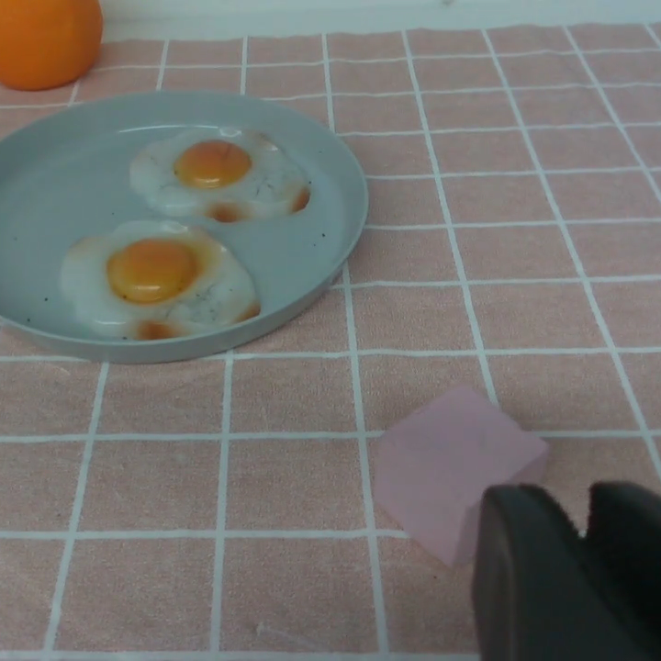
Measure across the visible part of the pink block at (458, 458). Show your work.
Physical size: about 4.6 cm
Edge pixels: (400, 525), (500, 410)
Size in pixels = sqrt((500 - 400)^2 + (525 - 410)^2) = 152 px
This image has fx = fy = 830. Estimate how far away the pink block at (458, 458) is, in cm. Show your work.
Depth = focal length * physical size / size in pixels = 830 * 4.6 / 152 = 25.1 cm
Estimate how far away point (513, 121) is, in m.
0.43
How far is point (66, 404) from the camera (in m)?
0.31
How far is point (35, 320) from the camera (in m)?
0.34
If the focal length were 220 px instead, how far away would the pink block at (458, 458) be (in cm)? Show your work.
Depth = focal length * physical size / size in pixels = 220 * 4.6 / 152 = 6.7 cm
